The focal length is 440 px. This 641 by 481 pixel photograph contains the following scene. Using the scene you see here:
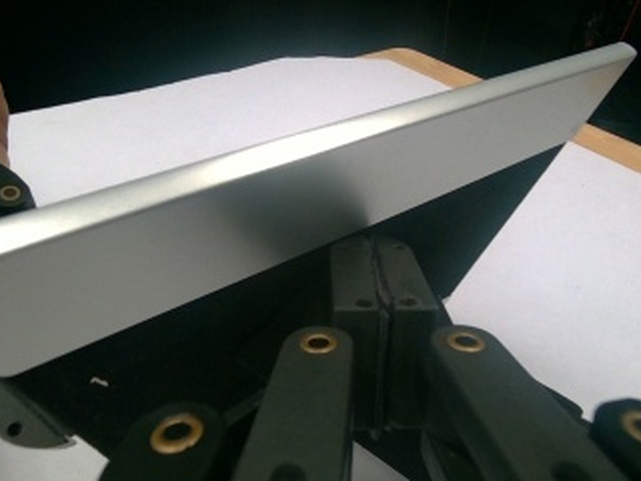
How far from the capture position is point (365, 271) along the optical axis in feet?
0.286

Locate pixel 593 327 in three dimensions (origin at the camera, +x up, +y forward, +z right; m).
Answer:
(-0.048, 0.234, 0.150)

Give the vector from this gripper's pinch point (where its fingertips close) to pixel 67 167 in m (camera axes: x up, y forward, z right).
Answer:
(0.062, 0.223, -0.205)

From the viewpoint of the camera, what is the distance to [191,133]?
1.250 ft

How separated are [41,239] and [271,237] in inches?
1.86

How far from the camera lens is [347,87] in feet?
1.530

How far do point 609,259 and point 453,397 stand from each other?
0.893 feet

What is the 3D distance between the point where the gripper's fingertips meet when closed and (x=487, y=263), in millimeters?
182

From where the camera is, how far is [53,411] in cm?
10.0

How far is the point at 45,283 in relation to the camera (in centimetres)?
7.1

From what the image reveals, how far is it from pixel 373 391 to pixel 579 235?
271 mm

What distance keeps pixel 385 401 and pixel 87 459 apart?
0.157 meters

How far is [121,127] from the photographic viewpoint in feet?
1.261

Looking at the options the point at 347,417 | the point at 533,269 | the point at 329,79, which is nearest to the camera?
the point at 347,417

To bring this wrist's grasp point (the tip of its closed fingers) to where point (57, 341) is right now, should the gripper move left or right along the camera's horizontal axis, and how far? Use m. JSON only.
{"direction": "left", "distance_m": 0.060}

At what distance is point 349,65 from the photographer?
51.1 centimetres

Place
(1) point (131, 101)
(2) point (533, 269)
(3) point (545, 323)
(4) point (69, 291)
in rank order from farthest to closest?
(1) point (131, 101), (2) point (533, 269), (3) point (545, 323), (4) point (69, 291)

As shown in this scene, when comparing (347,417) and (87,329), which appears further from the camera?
(87,329)

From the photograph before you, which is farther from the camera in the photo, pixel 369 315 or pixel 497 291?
pixel 497 291

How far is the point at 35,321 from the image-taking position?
2.94 inches

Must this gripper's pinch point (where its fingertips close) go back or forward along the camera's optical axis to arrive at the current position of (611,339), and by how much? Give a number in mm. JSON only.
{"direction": "forward", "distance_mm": 116}

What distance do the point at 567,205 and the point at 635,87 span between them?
61.37 inches

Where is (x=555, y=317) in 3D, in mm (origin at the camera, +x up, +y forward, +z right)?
(-43, 238, 131)

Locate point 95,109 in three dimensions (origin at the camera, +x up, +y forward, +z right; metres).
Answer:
(0.122, 0.408, -0.209)

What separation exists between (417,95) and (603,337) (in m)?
0.312

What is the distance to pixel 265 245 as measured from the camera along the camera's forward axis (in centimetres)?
10.3

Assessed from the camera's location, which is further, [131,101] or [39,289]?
[131,101]
